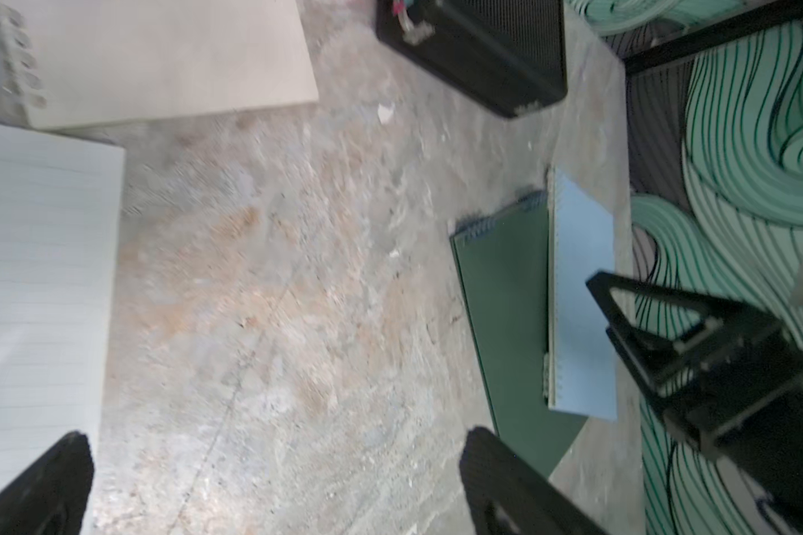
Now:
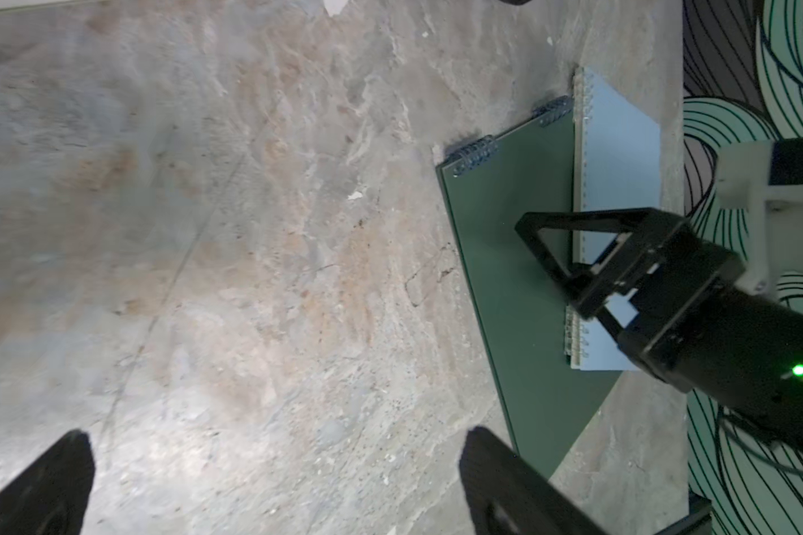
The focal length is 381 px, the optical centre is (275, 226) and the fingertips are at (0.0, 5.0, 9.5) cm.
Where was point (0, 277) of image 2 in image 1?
[174, 292]
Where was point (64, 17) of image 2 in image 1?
[223, 118]
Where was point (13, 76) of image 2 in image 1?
[192, 156]
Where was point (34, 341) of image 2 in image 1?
[190, 340]
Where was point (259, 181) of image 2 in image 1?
[332, 237]
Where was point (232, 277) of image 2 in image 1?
[313, 307]
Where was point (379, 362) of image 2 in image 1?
[407, 385]
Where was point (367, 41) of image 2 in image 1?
[405, 141]
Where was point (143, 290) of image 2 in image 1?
[257, 310]
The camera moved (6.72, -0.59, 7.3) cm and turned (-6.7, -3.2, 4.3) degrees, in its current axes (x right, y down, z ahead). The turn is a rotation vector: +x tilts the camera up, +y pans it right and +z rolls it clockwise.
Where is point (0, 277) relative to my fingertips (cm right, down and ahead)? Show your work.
In image 1: (174, 292)
Lens distortion: small
Without the rotation = (174, 292) rotated by (6.7, 3.2, -4.3) degrees = (201, 253)
Disparity in x = 201 - 0 = 201 px
Pixels from centre = 201 - 275 = -74 px
Depth = (focal length × move right - pixels from centre × move ahead) / disparity = (381 × 6.72 - (-74) × 7.3) / 201 = (2560.32 - (-540.2)) / 201 = 3100.52 / 201 = 15.4 cm
Right of the camera ≈ -11.1 cm
Down from the camera ≈ 1.9 cm
Offset = (right, down, depth) - fingertips = (-11.1, 1.9, 15.4) - (0.0, 5.0, 9.5) = (-11.1, -3.1, 5.9) cm
If I closed now, would that point be between the fingertips? no
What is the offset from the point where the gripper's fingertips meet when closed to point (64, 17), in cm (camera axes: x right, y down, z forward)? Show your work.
In image 1: (223, 118)
Lens distortion: small
Without the rotation = (223, 118) rotated by (6.7, 3.2, -4.3) degrees = (233, 73)
Disparity in x = 233 - 64 = 169 px
Pixels from centre = 233 - 275 = -42 px
Depth = (focal length × move right - pixels from centre × move ahead) / disparity = (381 × 6.72 - (-42) × 7.3) / 169 = (2560.32 - (-306.6)) / 169 = 2866.92 / 169 = 17.0 cm
Right of the camera ≈ -9.4 cm
Down from the camera ≈ -8.7 cm
Offset = (right, down, depth) - fingertips = (-9.4, -8.7, 17.0) - (0.0, 5.0, 9.5) = (-9.4, -13.7, 7.5) cm
If I closed now, would that point be between the fingertips? no
